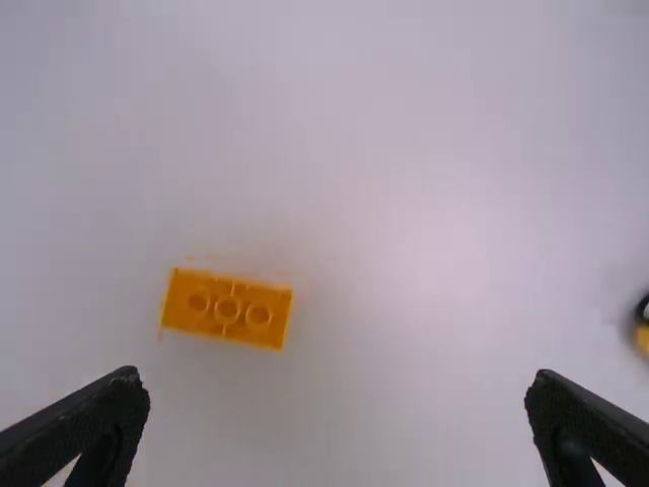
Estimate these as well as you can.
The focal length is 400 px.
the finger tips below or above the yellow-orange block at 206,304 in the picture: below
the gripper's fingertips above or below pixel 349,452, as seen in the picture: above
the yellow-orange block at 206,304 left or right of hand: left
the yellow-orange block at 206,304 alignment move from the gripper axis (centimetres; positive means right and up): -6, -4
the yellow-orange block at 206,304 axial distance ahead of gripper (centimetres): 10
